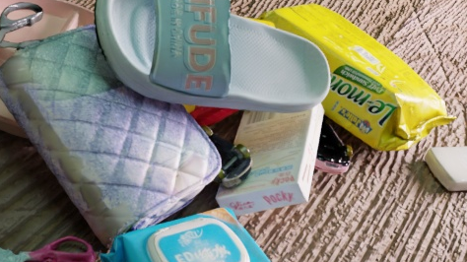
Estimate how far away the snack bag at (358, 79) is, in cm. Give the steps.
Edges: (278, 9), (421, 140)
Actual size ≈ 22.6 cm
Size in pixels = sqrt((421 - 278)^2 + (140 - 9)^2) = 194 px
Focal length ≈ 900 px
Distance = focal length * actual size / size in pixels = 900 * 22.6 / 194 = 104.8 cm
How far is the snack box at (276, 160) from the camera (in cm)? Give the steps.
Edges: (258, 111), (258, 212)
Actual size ≈ 10.0 cm
Size in pixels = 212 - 111 = 101 px
Distance = focal length * actual size / size in pixels = 900 * 10.0 / 101 = 89.1 cm
